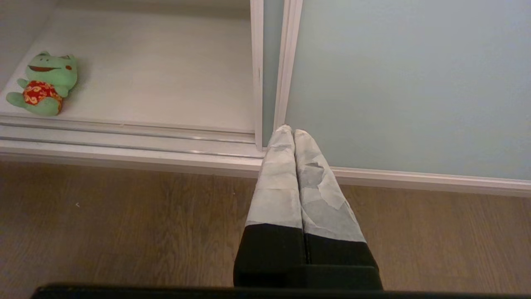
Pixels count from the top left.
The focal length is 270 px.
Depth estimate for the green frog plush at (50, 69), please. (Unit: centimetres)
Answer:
69.6
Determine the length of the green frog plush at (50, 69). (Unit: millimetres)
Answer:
165
